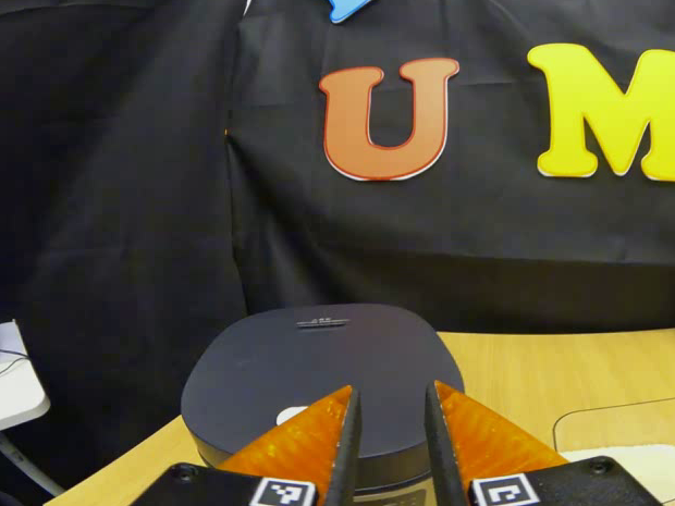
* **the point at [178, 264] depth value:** 79 centimetres.
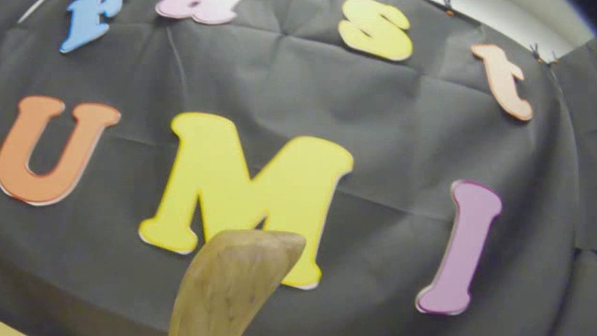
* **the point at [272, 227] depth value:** 53 centimetres.
